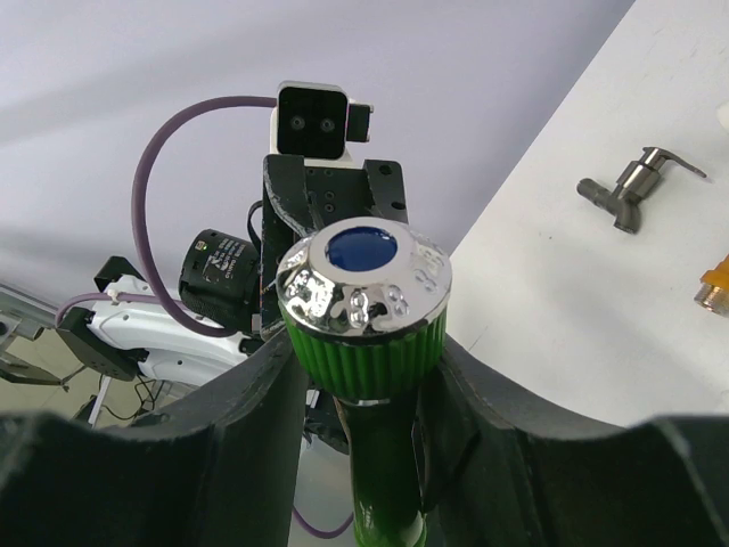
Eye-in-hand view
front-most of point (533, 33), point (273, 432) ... point (273, 432)
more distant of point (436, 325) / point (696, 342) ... point (696, 342)
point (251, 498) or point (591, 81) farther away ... point (591, 81)
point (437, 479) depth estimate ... 0.110 m
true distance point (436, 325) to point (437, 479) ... 0.042 m
